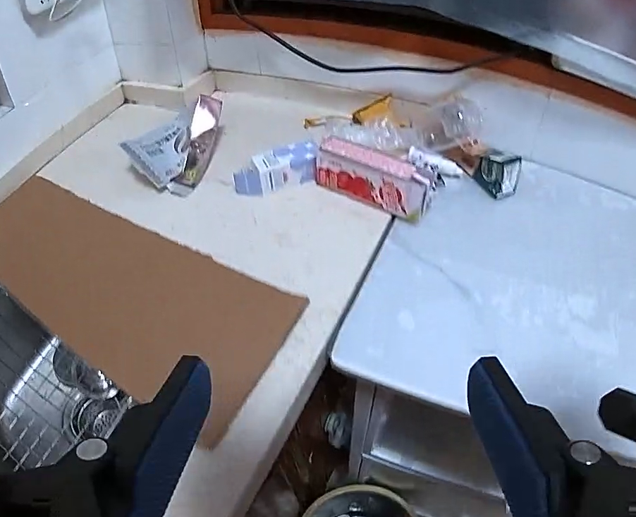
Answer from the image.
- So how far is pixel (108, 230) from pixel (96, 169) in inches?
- About 5.9 in
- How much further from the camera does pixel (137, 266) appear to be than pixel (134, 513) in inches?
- About 14.5 in
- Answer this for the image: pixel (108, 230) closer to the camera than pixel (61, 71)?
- Yes
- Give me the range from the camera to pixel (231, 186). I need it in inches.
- About 20.4 in
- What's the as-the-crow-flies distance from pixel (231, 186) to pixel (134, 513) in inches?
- About 18.8 in
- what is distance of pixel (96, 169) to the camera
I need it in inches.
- About 22.1 in
